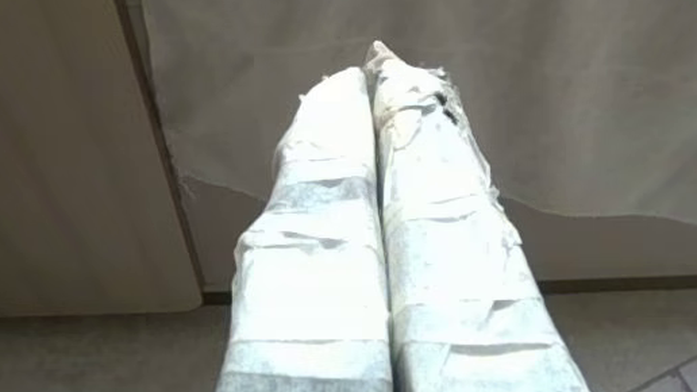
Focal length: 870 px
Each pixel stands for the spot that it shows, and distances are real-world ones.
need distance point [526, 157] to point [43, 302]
Just about 38.4 centimeters.
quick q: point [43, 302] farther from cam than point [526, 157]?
yes
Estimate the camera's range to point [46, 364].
Approximately 71.1 centimeters.
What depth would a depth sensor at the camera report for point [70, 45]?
It's 38.4 centimeters away.
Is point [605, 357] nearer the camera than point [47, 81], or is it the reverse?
Point [47, 81] is closer.
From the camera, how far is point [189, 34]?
39.5 centimeters.
